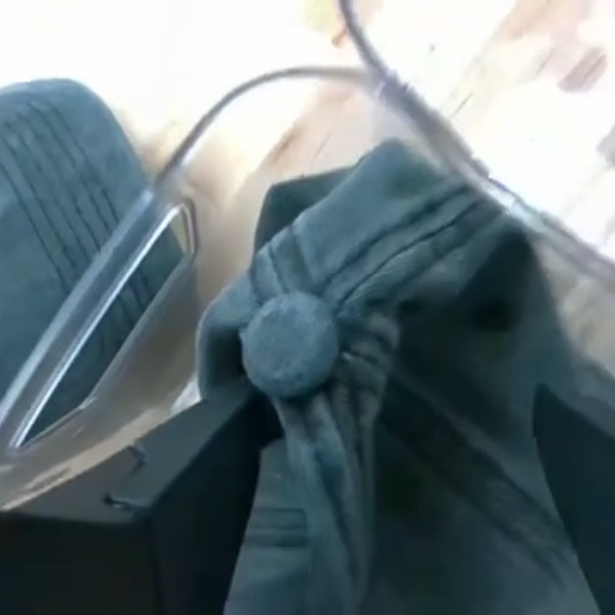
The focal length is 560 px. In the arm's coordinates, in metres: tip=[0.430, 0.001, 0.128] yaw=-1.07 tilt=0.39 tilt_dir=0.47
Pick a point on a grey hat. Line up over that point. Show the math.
Grey hat: pixel (393, 308)
Going straight down, the gripper lands at: (410, 403)
Error right in the picture ≈ -0.004 m
Error up in the picture ≈ 0.020 m
Picture right, in the arm's axes = (cos(yaw), sin(yaw)) = (cos(-1.07), sin(-1.07)) = (0.480, -0.877)
Picture up, in the arm's axes = (-sin(yaw), cos(yaw)) = (0.877, 0.480)
Move = error right * picture right + error up * picture up = -0.004 * (0.480, -0.877) + 0.020 * (0.877, 0.480) = (0.016, 0.013) m
New position = tip + move = (0.430, 0.001) + (0.016, 0.013) = (0.446, 0.014) m
Distance to move = sqrt(0.016^2 + 0.013^2) = 0.021 m
Lined up before moving (within 0.02 m)? 0.021 >= 0.02, so no
